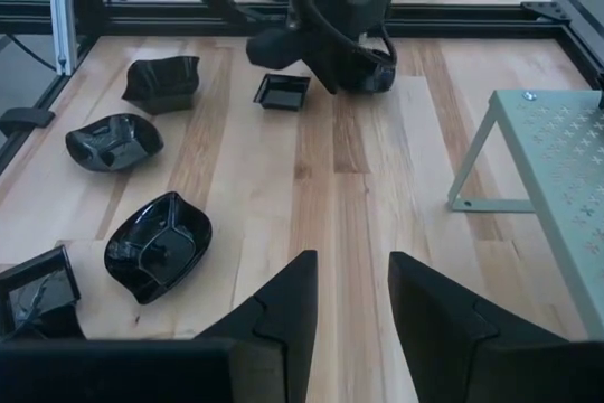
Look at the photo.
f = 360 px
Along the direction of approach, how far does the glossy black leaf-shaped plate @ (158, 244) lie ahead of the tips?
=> 20.5 cm
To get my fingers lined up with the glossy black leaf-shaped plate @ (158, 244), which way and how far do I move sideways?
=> left: 16.0 cm
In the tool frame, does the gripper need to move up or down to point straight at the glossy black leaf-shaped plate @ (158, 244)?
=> down
